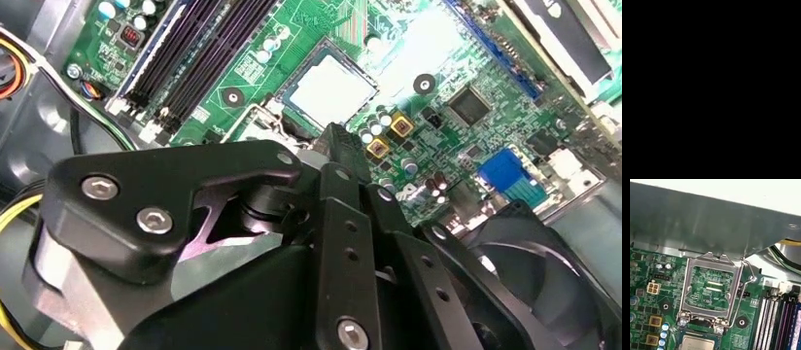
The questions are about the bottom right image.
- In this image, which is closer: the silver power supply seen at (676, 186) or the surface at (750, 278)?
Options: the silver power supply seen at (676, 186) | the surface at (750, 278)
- the silver power supply seen at (676, 186)
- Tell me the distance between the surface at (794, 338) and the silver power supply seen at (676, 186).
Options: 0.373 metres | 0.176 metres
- 0.176 metres
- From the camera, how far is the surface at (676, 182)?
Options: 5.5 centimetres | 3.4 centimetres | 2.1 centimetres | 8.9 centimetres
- 8.9 centimetres
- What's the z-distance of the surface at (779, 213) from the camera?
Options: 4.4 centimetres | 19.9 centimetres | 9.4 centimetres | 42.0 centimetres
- 9.4 centimetres
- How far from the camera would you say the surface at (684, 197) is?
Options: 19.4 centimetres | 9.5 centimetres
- 9.5 centimetres
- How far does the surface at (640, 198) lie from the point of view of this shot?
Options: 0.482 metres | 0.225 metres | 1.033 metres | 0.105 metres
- 0.105 metres
